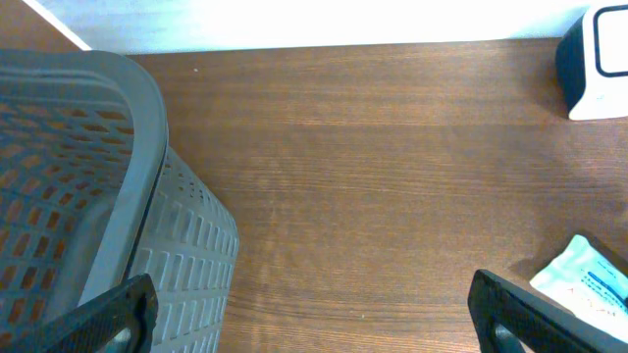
left/right shift for the grey perforated plastic basket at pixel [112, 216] (mm; use signs: + is right): -106
